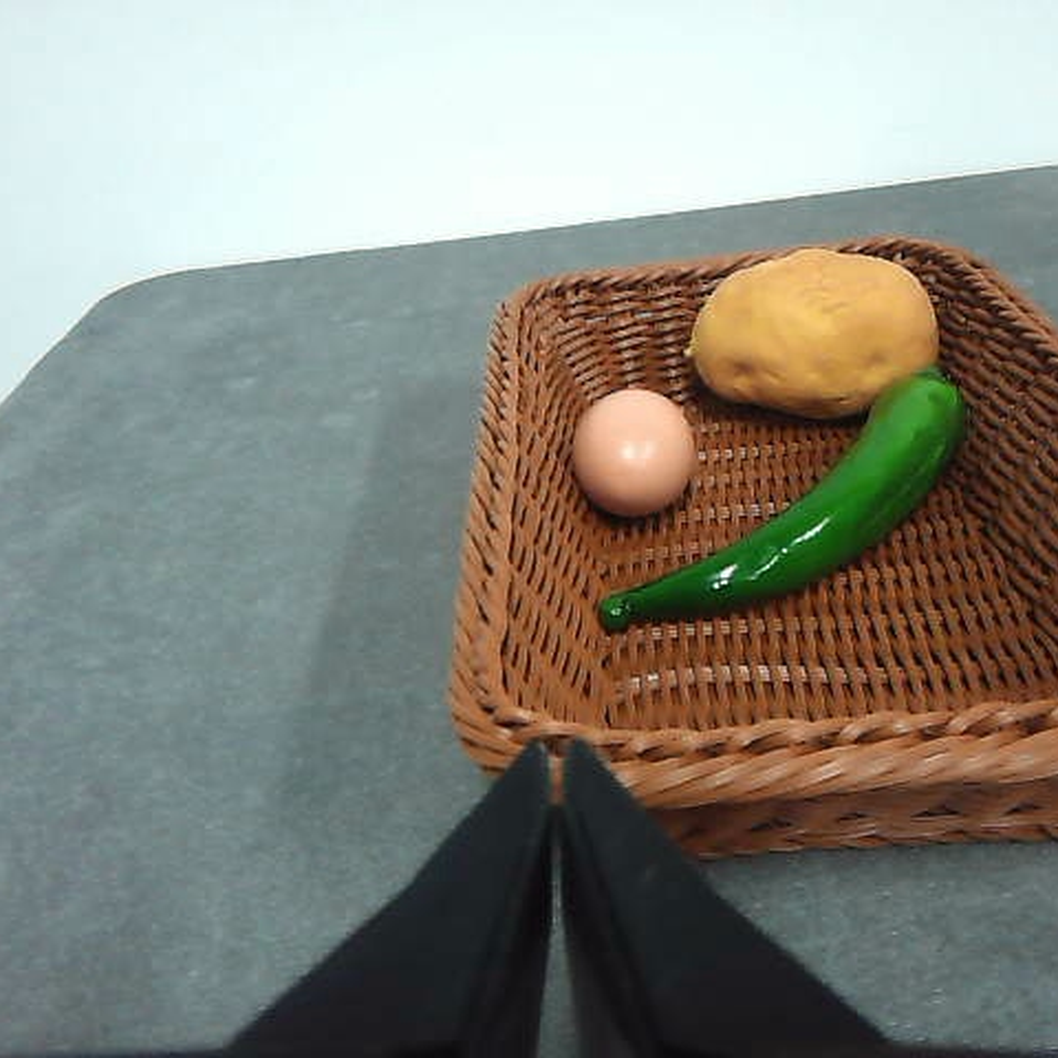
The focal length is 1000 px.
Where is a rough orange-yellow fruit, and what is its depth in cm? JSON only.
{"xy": [801, 331], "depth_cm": 36.8}
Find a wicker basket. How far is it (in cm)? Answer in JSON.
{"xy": [1021, 671], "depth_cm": 28.1}
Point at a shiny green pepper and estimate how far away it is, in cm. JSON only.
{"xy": [889, 468], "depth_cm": 32.7}
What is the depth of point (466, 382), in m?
0.501
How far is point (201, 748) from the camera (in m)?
0.302
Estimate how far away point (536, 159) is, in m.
0.675
